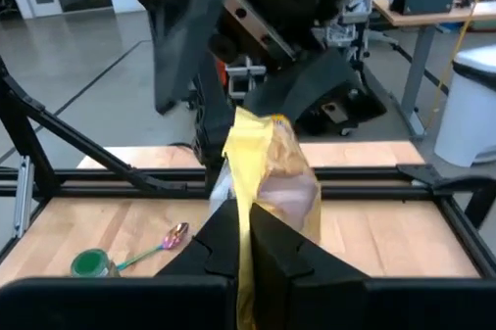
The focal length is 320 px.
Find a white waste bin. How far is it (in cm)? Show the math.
Position in the image: (477, 135)
Opposite edges: (476, 49), (476, 163)
Size in the image = 163 − 49 = 114 px
Physical size ≈ 63.5 cm
Distance = focal length × physical size ÷ size in the image = 320 × 63.5 ÷ 114 = 178.2 cm
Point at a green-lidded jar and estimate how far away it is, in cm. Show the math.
Position in the image: (92, 263)
Opposite edges: (72, 263), (114, 263)
Size in the image = 114 − 72 = 42 px
Physical size ≈ 4.9 cm
Distance = focal length × physical size ÷ size in the image = 320 × 4.9 ÷ 42 = 37.3 cm
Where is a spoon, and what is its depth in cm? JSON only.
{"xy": [175, 235], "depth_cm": 52.6}
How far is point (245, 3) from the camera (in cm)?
16.5
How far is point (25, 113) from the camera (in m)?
0.551
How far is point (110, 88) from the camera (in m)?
3.486
